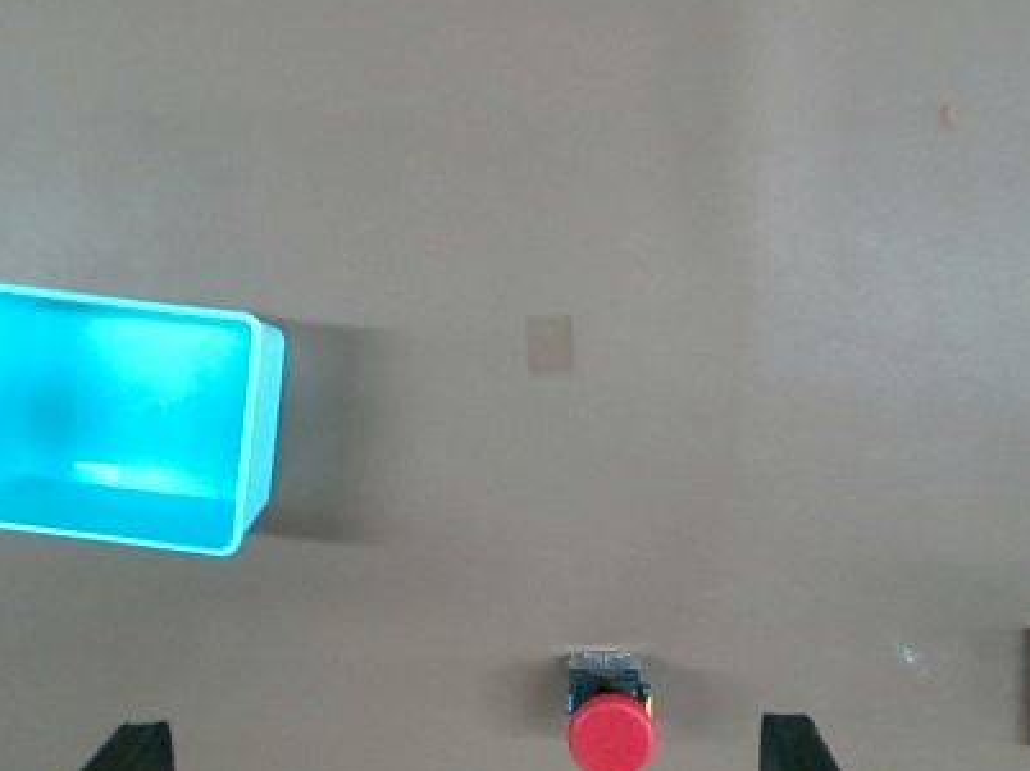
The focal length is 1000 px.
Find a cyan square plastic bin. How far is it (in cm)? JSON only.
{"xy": [93, 418], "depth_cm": 50.5}
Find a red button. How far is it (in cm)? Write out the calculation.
Location: (611, 728)
Opposite edges: (569, 744), (652, 728)
Size in pixels = sqrt((652 - 569)^2 + (744 - 728)^2) = 85 px
Actual size ≈ 3.7 cm
Depth = focal length * actual size / size in pixels = 1000 * 3.7 / 85 = 43.5 cm
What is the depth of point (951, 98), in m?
0.494
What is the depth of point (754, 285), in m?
0.499
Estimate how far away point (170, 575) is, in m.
0.509
